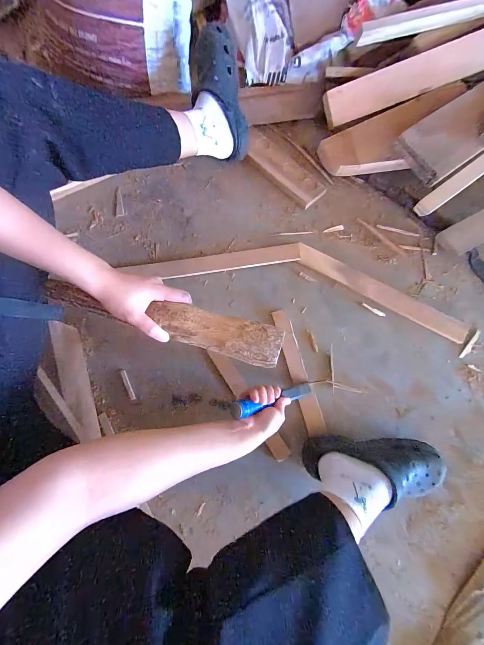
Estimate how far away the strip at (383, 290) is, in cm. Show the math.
Edges: (299, 252), (472, 339)
True size ≈ 43.8 cm
Size in the image = √((472 − 299)² + (339 − 252)²) = 194 px
Focal length ≈ 280 px
Depth = focal length × true size ÷ size in the image = 280 × 43.8 ÷ 194 = 63.2 cm
